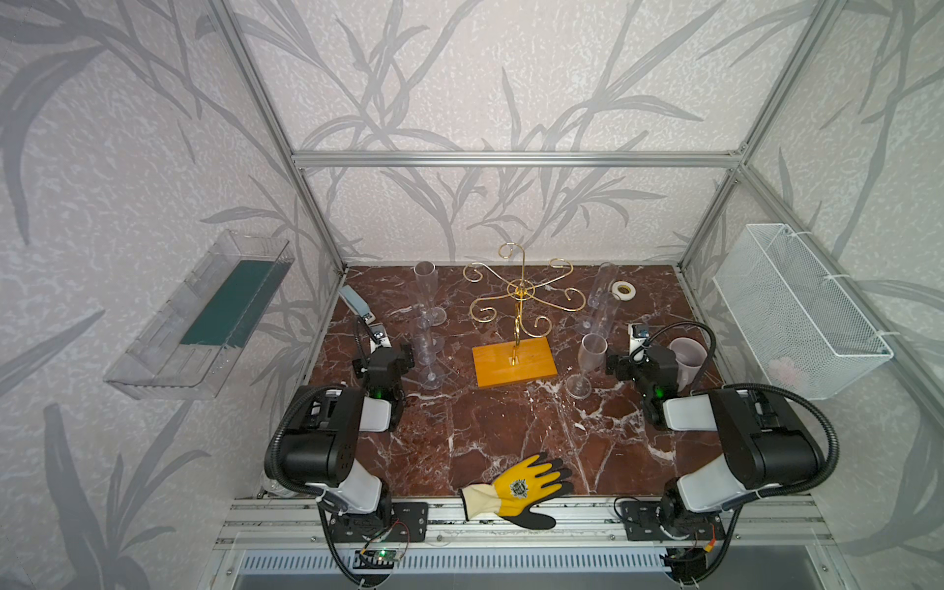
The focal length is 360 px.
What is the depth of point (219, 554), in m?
0.72
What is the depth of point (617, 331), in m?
1.07
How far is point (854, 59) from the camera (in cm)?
69.2
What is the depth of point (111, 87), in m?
0.54
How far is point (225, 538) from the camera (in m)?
0.74
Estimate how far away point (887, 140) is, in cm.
63.5
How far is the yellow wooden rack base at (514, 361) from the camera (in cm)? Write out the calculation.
Opposite edges: (474, 368), (554, 354)
Physical size ≈ 22.5 cm
Size in pixels = √((554 - 474)² + (368 - 354)²) = 81 px
Depth = focal length × physical size / size in pixels = 360 × 22.5 / 81 = 100.0 cm
